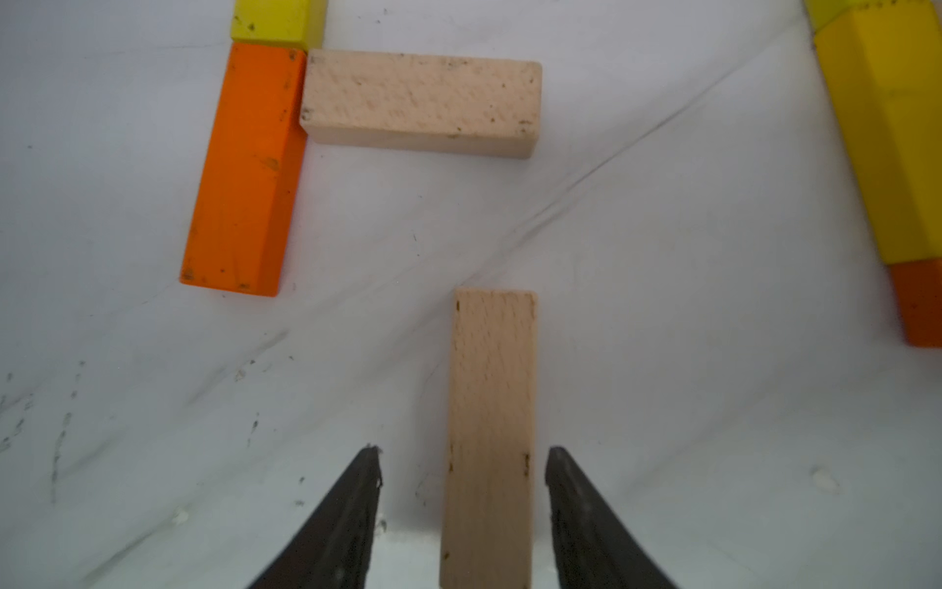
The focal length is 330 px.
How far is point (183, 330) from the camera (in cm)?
12.3
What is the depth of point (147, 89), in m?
0.135
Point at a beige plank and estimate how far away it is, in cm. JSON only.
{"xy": [491, 408], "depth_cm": 10.3}
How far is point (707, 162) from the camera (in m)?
0.127
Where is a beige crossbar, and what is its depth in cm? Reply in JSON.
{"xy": [423, 101], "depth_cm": 11.9}
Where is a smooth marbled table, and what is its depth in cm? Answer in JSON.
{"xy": [663, 357], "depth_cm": 11.9}
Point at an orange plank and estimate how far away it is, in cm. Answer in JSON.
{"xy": [244, 168], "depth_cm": 11.6}
